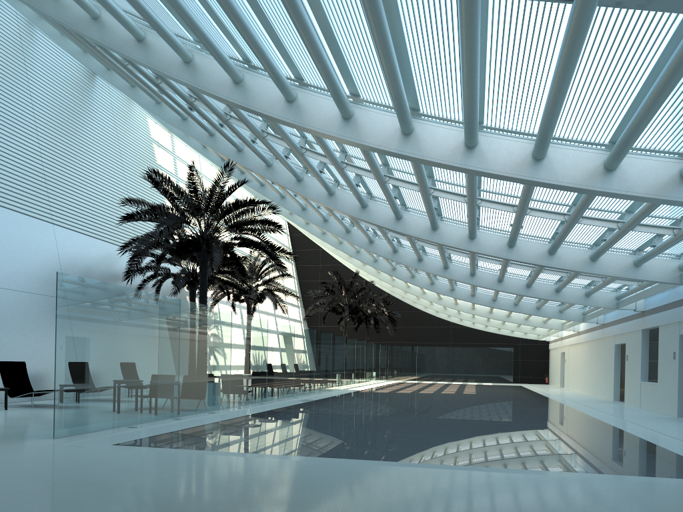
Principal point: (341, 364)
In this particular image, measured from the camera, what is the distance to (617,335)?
22626 millimetres

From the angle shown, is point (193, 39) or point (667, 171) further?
point (193, 39)

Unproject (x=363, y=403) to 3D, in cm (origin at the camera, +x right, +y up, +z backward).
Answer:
(72, -131, -1932)

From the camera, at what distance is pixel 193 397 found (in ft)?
45.0

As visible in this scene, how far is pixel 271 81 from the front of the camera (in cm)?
902

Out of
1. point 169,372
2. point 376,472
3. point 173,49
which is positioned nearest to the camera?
point 376,472

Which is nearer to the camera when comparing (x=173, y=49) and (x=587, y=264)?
(x=173, y=49)

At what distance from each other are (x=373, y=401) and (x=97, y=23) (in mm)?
13834

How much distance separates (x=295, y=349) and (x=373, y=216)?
7767 millimetres

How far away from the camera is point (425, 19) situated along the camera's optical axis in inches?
241

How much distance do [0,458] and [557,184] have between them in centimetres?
824

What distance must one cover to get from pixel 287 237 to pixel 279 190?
2610 cm

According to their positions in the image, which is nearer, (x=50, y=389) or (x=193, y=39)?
(x=193, y=39)

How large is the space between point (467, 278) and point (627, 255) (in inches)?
281

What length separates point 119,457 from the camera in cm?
766

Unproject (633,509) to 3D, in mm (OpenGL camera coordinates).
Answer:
(2715, -1351, -5398)

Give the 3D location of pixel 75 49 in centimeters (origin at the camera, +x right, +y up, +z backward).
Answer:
(-770, 912, -1686)

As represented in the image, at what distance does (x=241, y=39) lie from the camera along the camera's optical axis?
834cm

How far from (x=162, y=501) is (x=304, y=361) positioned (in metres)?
17.3

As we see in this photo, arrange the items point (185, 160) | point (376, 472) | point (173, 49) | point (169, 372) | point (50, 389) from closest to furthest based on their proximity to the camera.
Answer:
point (376, 472), point (173, 49), point (169, 372), point (50, 389), point (185, 160)

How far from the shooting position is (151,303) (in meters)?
11.8

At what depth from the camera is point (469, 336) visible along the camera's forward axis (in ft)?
146

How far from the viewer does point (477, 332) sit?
1749 inches
